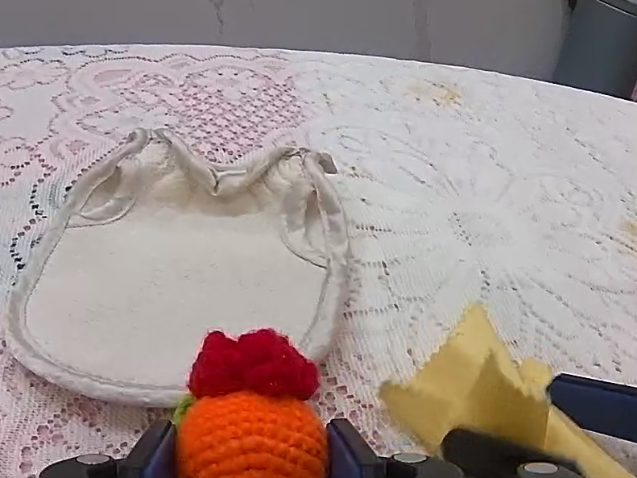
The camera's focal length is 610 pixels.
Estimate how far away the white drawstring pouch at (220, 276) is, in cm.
25.5
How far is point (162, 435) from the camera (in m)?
0.132
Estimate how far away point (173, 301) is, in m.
0.240
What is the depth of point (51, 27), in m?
1.374
